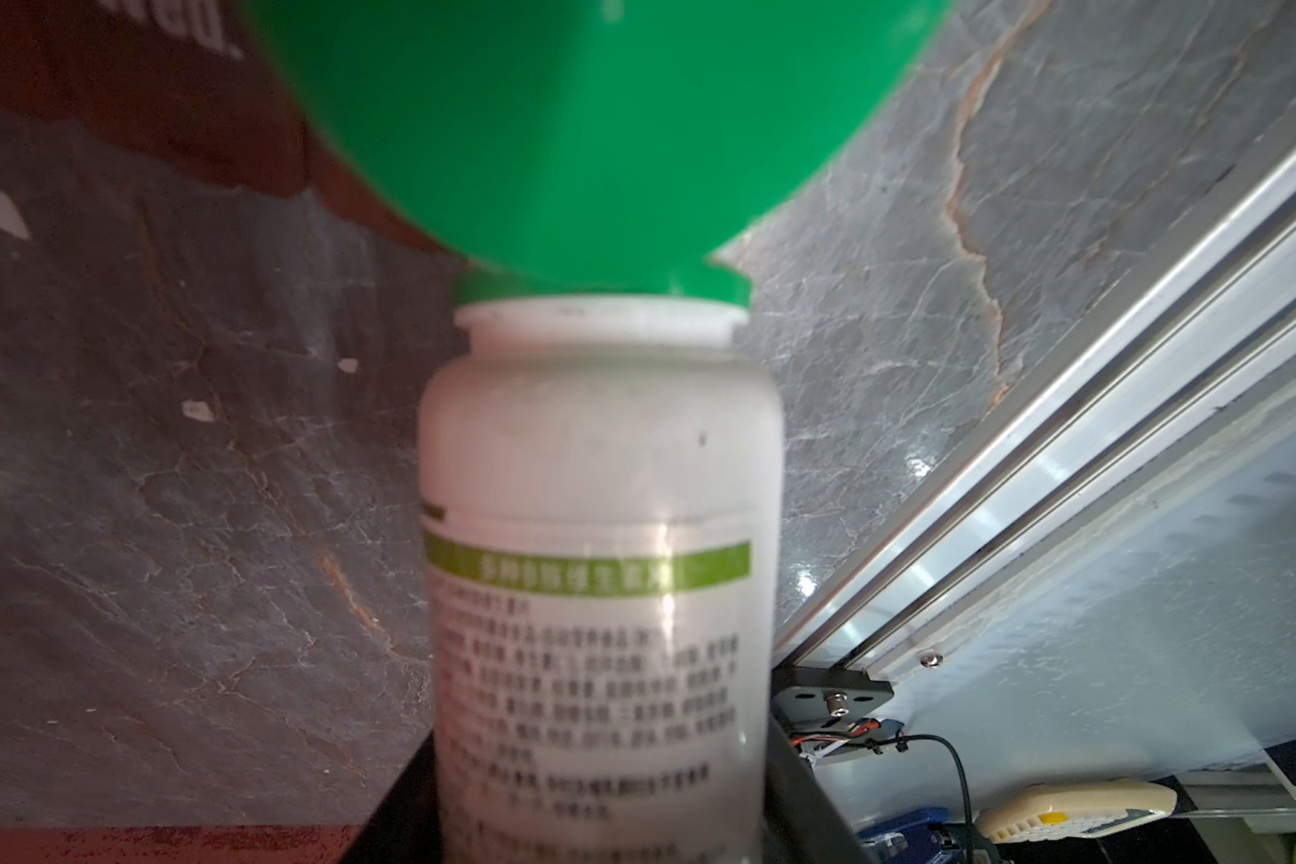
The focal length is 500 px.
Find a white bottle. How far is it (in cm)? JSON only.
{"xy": [570, 772], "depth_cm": 5.6}
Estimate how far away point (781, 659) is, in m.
0.260
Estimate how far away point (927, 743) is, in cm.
35.4
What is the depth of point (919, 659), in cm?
24.9
